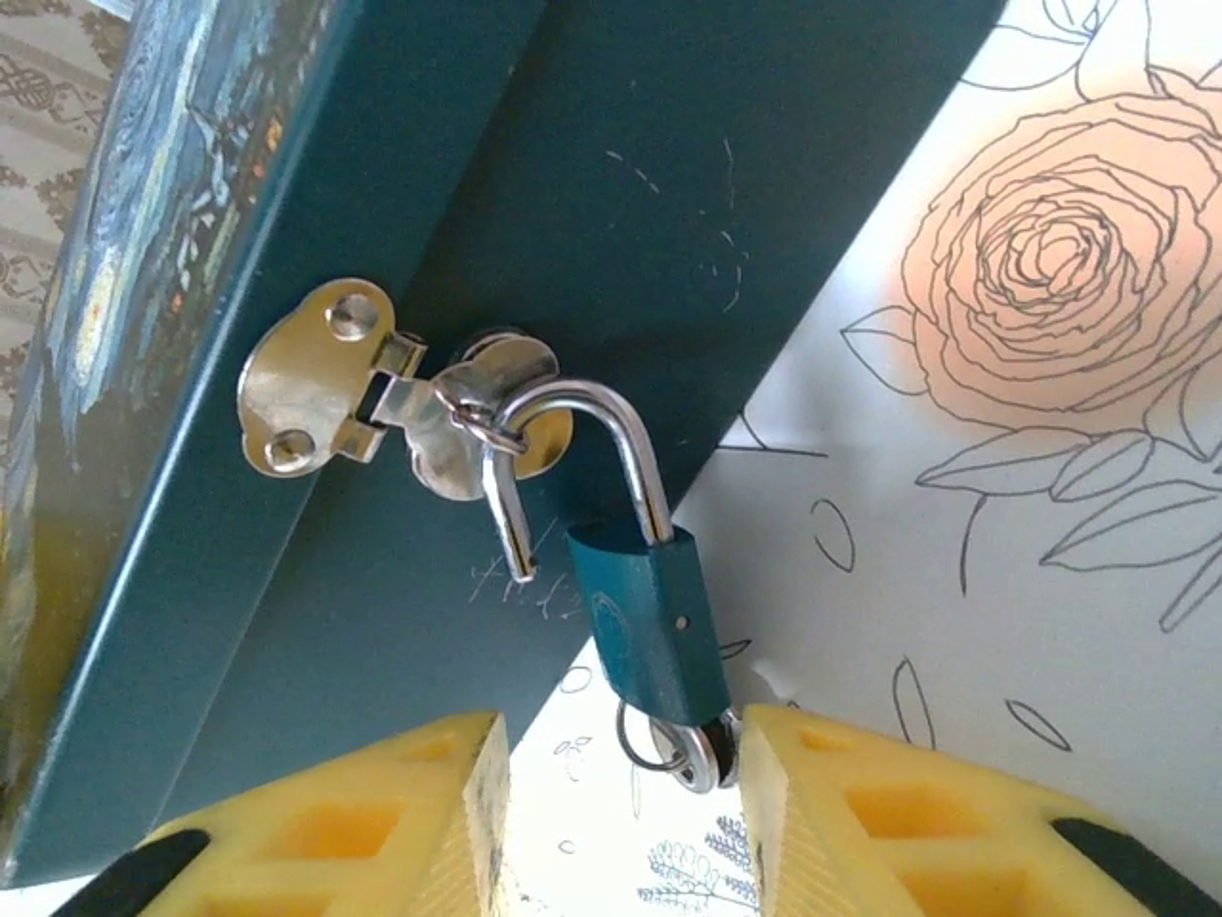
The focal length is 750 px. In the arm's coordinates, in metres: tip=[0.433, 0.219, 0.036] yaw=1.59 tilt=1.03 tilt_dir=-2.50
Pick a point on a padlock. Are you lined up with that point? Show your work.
Padlock: at (646, 616)
Where the gripper would land if lowered vertically: (674, 739)
Offset right in the picture ~ 0.004 m
Offset up in the picture ~ 0.015 m
Picture right, in the arm's axes = (cos(yaw), sin(yaw)) = (cos(1.59), sin(1.59)) = (-0.019, 1.000)
Picture up, in the arm's axes = (-sin(yaw), cos(yaw)) = (-1.000, -0.019)
Move = offset right * picture right + offset up * picture up = 0.004 * (-0.019, 1.000) + 0.015 * (-1.000, -0.019) = (-0.015, 0.004) m
Target = tip + move = (0.433, 0.219) + (-0.015, 0.004) = (0.418, 0.223) m
Distance to move = sqrt((-0.015)**2 + 0.004**2) = 0.016 m
Lined up (within 0.02 m)? 0.016 < 0.02, so yes
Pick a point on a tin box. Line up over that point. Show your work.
Tin box: at (802, 174)
Where the gripper would land if lowered vertically: (674, 739)
Offset right in the picture ~ 0.031 m
Offset up in the picture ~ 0.068 m
Picture right, in the arm's axes = (cos(yaw), sin(yaw)) = (cos(1.59), sin(1.59)) = (-0.019, 1.000)
Picture up, in the arm's axes = (-sin(yaw), cos(yaw)) = (-1.000, -0.019)
Move = offset right * picture right + offset up * picture up = 0.031 * (-0.019, 1.000) + 0.068 * (-1.000, -0.019) = (-0.069, 0.030) m
Target = tip + move = (0.433, 0.219) + (-0.069, 0.030) = (0.364, 0.249) m
Distance to move = sqrt((-0.069)**2 + 0.030**2) = 0.075 m
Lined up to begin with (within 0.02 m)? 0.075 >= 0.02, so no
